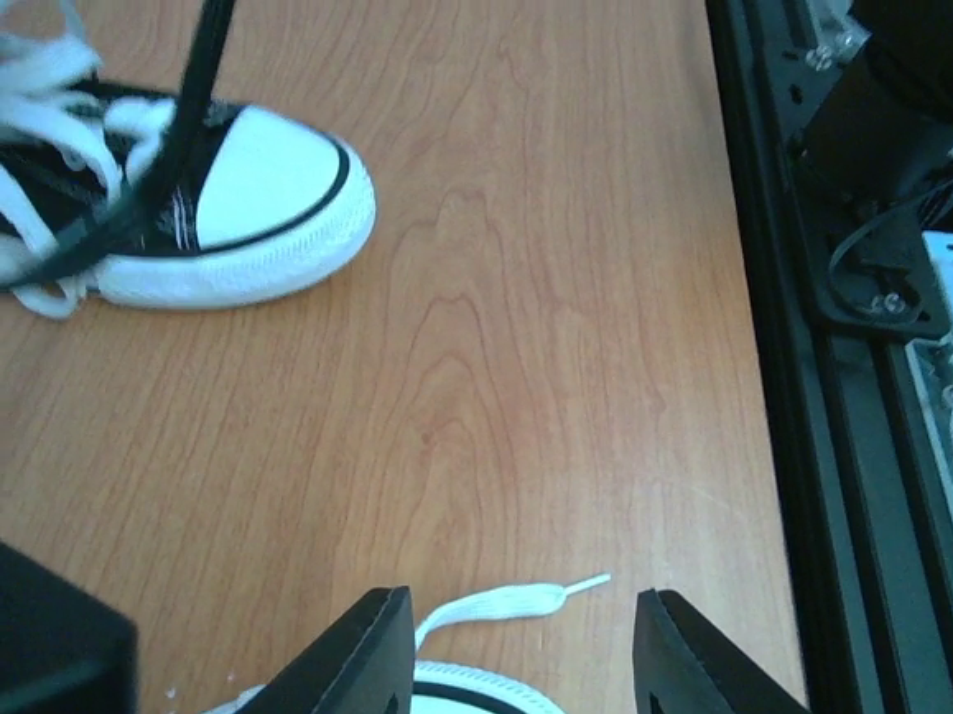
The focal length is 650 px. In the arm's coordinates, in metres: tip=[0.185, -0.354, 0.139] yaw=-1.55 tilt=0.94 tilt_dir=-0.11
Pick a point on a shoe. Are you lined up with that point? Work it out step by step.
Shoe: at (272, 206)
Where the gripper would land if lowered vertically: (468, 683)
Error right in the image ≈ -0.079 m
Error up in the image ≈ 0.159 m
Image right, in the arm's axes = (cos(yaw), sin(yaw)) = (cos(-1.55), sin(-1.55)) = (0.021, -1.000)
Image up, in the arm's axes = (-sin(yaw), cos(yaw)) = (1.000, 0.021)
Move = error right · image right + error up · image up = -0.079 · (0.021, -1.000) + 0.159 · (1.000, 0.021) = (0.157, 0.082) m
Target = tip + move = (0.185, -0.354) + (0.157, 0.082) = (0.342, -0.272) m
Distance to move = √(0.157² + 0.082²) = 0.177 m
Lined up (within 0.02 m)? 0.177 ≥ 0.02, so no
